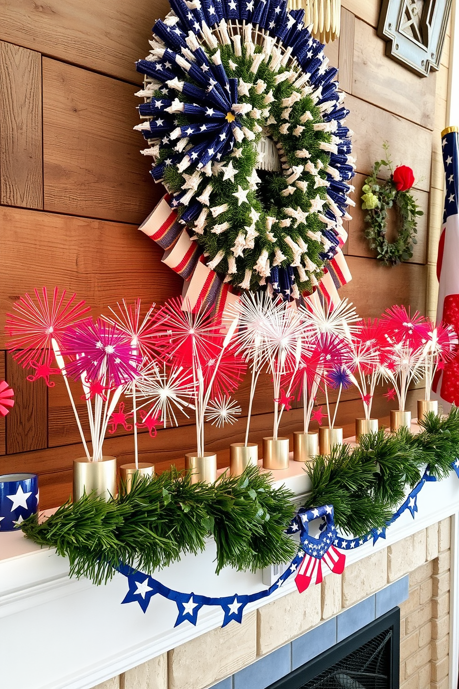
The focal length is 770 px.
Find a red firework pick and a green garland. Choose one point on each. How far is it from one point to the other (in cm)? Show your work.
Red firework pick: at (41, 325), depth ≈ 120.7 cm
Green garland: at (172, 524), depth ≈ 119.5 cm
Gap in the image plane ≈ 37.4 cm
Depth gap = 120.7 − 119.5 = 1.2 cm
Distance = √(gap in the image plane² + depth gap²) = √(37.4² + 1.2²) = 37.4 cm
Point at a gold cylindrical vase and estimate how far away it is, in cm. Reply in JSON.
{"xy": [95, 477], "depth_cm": 118.2}
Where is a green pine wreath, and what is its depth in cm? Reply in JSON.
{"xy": [232, 138], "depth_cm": 144.5}
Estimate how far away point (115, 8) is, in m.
1.440
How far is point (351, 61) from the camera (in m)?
2.019
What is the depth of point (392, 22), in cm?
215.3
